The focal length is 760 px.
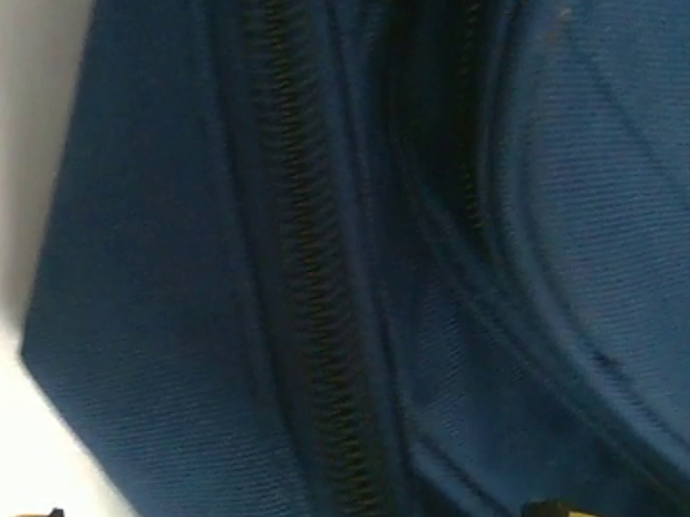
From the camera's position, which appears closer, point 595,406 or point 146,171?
point 146,171

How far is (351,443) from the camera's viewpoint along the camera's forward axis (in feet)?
0.289

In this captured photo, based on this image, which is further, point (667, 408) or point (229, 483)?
point (667, 408)

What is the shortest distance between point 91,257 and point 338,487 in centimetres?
4.6

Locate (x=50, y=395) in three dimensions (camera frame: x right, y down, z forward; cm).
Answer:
(-4.6, 2.1, 11.4)

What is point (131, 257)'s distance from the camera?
0.321 ft

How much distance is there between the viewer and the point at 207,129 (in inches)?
3.36

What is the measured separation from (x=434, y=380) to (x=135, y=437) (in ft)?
0.160

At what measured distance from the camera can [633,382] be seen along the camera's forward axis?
128 mm

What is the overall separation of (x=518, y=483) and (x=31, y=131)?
102 millimetres

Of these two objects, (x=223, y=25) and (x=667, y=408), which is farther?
(x=667, y=408)

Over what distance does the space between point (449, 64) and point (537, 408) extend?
62 millimetres

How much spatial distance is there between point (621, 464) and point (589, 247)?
50 mm

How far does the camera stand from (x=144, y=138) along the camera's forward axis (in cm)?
9.3

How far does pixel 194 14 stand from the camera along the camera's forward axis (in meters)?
0.083

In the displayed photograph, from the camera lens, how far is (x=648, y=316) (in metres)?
0.127

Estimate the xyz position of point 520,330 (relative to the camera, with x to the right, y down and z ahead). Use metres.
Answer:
(0.028, 0.012, 0.124)

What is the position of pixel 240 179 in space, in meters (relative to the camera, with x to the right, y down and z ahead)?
(-0.012, -0.009, 0.085)

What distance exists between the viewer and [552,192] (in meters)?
0.113

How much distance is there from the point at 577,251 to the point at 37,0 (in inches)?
3.58

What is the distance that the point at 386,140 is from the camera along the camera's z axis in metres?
0.118
